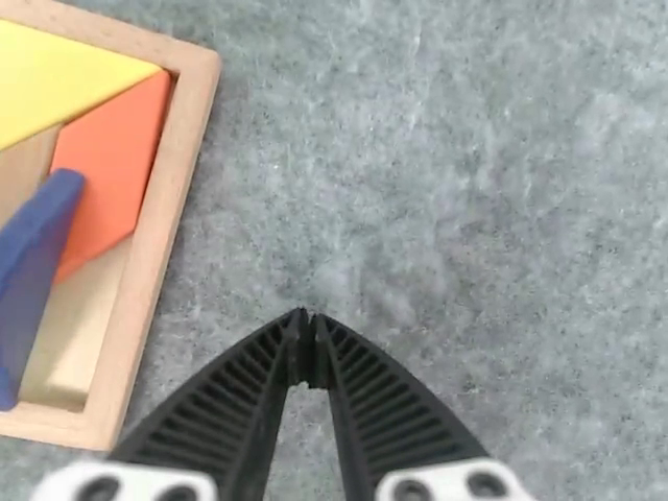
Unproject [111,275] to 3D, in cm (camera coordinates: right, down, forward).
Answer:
(-7.1, 0.7, 14.4)

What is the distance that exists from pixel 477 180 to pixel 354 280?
5.5 cm

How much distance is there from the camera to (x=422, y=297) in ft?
0.518

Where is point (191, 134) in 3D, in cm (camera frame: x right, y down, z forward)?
(-4.7, -3.6, 14.5)

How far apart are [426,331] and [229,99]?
0.100 meters

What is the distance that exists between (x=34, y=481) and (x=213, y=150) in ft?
0.373

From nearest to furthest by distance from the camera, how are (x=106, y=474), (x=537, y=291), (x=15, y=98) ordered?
(x=106, y=474) → (x=15, y=98) → (x=537, y=291)

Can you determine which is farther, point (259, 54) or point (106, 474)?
point (259, 54)

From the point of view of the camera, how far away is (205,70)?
0.479 feet

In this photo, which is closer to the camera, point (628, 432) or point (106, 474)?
point (106, 474)

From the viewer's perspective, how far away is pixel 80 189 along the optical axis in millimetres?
138

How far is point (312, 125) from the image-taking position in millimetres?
157

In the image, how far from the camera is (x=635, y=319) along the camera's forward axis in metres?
0.168

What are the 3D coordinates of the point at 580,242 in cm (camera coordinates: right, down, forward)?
(8.4, -0.3, 16.6)

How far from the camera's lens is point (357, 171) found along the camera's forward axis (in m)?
0.158

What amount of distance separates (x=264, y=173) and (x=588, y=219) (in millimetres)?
114

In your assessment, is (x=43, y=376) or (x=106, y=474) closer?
(x=106, y=474)

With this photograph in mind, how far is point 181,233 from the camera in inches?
5.87

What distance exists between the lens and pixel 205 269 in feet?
0.491

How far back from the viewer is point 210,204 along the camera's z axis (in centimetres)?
15.1

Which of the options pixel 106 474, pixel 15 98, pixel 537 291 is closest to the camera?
pixel 106 474

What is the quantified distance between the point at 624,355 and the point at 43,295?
18.9 centimetres

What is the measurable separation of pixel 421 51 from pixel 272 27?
5.1 cm
